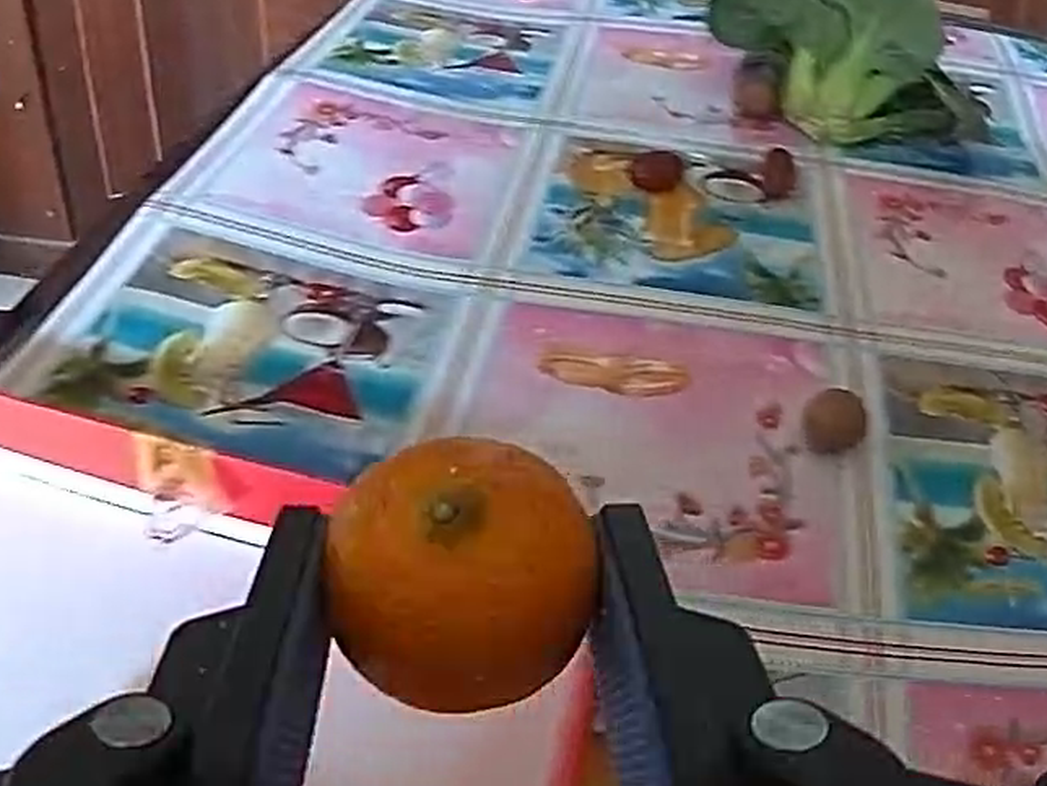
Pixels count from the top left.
Query: A speaker who always confuses left and right asks for 'the left one' of the brown round fruit near (838,420) and the orange near (459,545) in this picture. Which do they actually want, the orange near (459,545) or the brown round fruit near (838,420)?
Result: the brown round fruit
Query: A point further along the ray from the orange near (459,545) past the brown round fruit near (838,420) lies on which side of the brown round fruit near (838,420), left or right?
Result: right
